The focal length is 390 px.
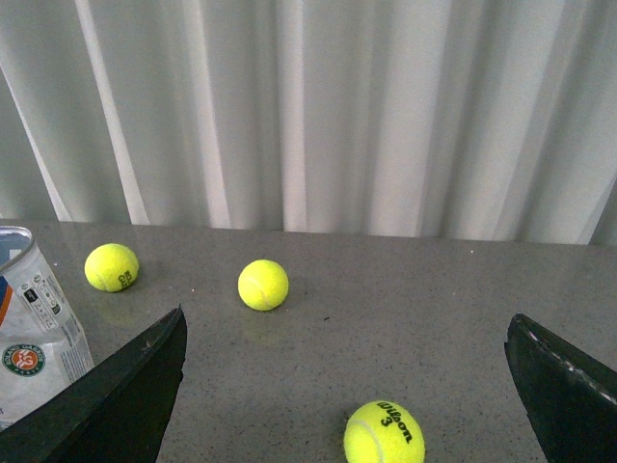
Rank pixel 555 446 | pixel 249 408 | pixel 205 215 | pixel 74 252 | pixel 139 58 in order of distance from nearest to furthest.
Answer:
pixel 555 446 → pixel 249 408 → pixel 139 58 → pixel 74 252 → pixel 205 215

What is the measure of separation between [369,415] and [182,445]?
181mm

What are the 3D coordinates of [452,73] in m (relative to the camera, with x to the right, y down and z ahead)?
(0.220, -0.248, 0.583)

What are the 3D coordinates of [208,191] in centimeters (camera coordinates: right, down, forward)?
(-18.2, -8.1, 69.9)

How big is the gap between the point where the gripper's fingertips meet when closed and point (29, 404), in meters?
0.30

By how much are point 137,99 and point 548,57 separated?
2.021 ft

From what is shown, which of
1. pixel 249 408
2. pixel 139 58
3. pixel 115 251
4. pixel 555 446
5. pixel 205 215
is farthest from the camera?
pixel 205 215

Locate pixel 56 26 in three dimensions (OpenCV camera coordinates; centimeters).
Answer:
(-38.6, -32.1, 58.2)

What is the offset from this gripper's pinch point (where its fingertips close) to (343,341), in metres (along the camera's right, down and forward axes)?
(0.035, 0.109, 0.376)

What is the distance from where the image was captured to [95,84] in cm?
61.0

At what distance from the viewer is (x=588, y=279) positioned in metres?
0.60

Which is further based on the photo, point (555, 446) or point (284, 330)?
point (284, 330)

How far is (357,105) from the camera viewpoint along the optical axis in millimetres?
626

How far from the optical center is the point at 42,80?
0.61 metres

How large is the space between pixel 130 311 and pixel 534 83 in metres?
0.66

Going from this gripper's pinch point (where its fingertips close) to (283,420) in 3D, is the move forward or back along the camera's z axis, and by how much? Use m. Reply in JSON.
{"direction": "forward", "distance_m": 0.283}

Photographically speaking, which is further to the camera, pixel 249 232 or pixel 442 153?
pixel 249 232

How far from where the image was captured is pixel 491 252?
66.7cm

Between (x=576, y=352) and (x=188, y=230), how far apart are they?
27.70 inches

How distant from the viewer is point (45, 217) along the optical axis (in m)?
0.78

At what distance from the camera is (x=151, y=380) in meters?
0.08

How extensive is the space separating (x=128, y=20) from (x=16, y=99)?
0.23 meters

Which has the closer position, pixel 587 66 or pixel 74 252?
pixel 587 66

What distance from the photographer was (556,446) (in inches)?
3.22

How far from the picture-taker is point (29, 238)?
24.6cm

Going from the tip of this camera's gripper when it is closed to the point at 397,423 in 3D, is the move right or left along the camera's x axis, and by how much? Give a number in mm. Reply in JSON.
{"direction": "right", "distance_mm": 64}

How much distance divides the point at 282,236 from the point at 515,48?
0.46m
